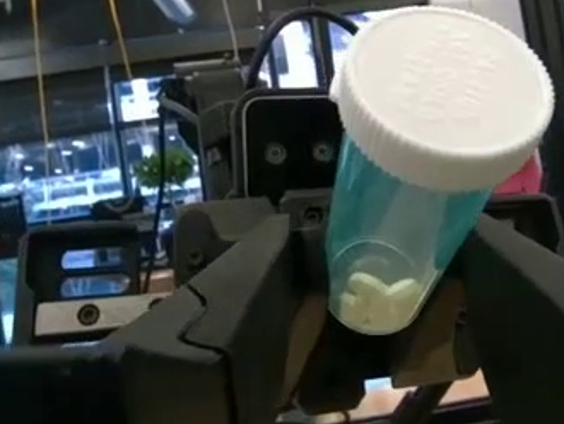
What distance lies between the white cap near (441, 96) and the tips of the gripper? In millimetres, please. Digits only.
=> 56
